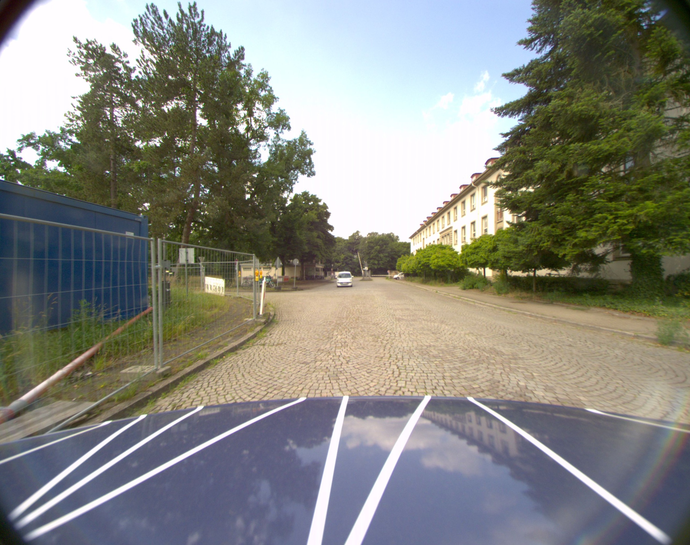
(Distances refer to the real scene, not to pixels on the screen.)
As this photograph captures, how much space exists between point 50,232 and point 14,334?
192cm

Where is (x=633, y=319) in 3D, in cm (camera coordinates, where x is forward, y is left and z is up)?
(768, -911, -140)

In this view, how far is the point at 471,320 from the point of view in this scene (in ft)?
29.0

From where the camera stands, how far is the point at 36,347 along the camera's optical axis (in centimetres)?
369

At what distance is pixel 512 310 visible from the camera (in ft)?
35.1

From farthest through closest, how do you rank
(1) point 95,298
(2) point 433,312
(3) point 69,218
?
(2) point 433,312 → (1) point 95,298 → (3) point 69,218

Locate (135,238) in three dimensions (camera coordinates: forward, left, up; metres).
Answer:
(6.48, 5.64, 0.99)

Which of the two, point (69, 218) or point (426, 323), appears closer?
point (69, 218)

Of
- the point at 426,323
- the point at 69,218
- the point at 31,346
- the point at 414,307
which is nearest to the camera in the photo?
the point at 31,346

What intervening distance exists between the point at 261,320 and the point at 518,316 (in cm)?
968

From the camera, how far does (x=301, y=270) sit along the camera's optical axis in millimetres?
56470

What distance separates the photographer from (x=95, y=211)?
5554 mm

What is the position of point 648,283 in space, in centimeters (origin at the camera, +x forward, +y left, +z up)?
(867, -1079, -29)

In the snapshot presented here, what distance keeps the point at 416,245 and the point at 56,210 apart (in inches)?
2589

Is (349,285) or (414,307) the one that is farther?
(349,285)

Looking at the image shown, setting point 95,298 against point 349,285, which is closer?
point 95,298

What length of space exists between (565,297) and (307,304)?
12641 mm

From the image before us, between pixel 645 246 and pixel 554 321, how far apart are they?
11.2 feet

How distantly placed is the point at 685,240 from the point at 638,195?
190 cm

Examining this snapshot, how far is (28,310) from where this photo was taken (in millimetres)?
4418

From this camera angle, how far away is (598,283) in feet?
40.8

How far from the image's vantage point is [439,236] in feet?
143

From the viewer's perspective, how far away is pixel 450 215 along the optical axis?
1520 inches
